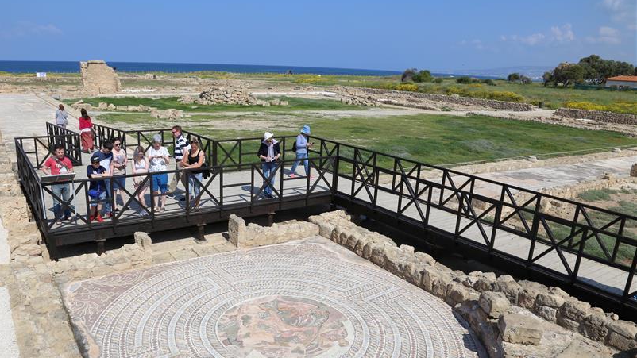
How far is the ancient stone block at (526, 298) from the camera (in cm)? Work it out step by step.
Opposite edges: (529, 287), (522, 308)
Actual size ≈ 32.6 cm
Size in pixels = √((529 - 522)² + (308 - 287)²) = 22 px
Focal length ≈ 500 px
Distance from the camera = focal length × actual size / size in pixels = 500 × 32.6 / 22 = 740.9 cm
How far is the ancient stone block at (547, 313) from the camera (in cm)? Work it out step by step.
Opposite edges: (534, 309), (556, 316)
Actual size ≈ 33.2 cm
Size in pixels = √((556 - 534)² + (316 - 309)²) = 23 px
Distance from the camera = focal length × actual size / size in pixels = 500 × 33.2 / 23 = 721.7 cm
